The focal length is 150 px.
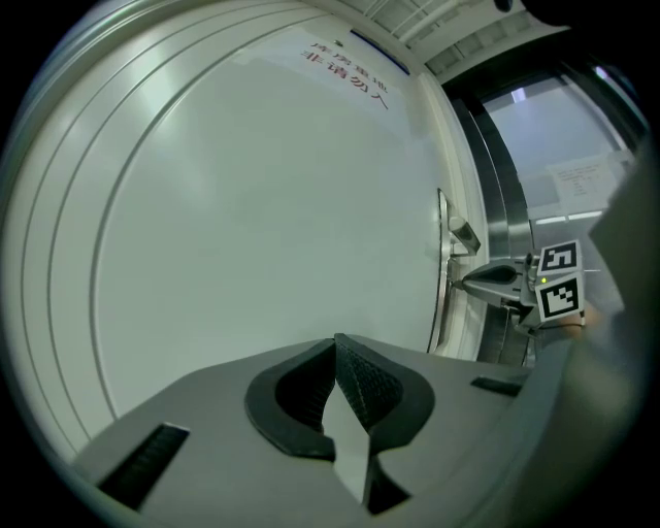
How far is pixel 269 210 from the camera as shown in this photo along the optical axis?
4.60 inches

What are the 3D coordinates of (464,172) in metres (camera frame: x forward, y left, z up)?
(0.313, -0.363, 0.245)

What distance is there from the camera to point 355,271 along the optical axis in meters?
0.156

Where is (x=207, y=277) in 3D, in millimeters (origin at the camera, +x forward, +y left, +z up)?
(93, 88, -11)

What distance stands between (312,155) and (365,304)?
0.540 ft

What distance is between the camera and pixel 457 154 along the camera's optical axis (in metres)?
0.319

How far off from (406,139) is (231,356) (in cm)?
39.8

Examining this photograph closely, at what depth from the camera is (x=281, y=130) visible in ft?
0.396

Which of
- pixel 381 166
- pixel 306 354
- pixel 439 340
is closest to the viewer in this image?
pixel 306 354

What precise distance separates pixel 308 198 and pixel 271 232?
0.153 ft

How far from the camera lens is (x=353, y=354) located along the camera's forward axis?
0.272 ft

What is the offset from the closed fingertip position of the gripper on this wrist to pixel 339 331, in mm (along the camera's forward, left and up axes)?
(34, 0, -15)

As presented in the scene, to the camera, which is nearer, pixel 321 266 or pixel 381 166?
pixel 321 266

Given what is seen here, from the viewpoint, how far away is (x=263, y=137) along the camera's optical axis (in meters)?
0.113

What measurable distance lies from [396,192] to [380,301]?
5.92 inches

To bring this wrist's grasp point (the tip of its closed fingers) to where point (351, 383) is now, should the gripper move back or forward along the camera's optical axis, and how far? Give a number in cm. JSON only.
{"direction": "back", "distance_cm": 2.6}

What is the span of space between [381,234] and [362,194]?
2.02 inches

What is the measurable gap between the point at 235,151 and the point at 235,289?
114 mm

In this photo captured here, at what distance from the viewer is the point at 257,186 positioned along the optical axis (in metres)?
0.112

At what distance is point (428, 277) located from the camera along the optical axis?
0.760 feet

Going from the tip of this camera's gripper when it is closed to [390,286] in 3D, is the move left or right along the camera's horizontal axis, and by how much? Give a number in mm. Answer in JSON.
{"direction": "right", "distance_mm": 64}

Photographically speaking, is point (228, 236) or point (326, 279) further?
point (326, 279)

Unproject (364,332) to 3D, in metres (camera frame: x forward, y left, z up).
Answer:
(0.160, -0.036, -0.078)

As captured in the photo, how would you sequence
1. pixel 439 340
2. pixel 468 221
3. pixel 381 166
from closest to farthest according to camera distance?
pixel 381 166 → pixel 439 340 → pixel 468 221

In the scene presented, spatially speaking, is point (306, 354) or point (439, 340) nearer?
point (306, 354)

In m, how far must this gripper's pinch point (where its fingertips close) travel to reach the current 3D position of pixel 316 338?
0.035

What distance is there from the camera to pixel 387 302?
0.179 m
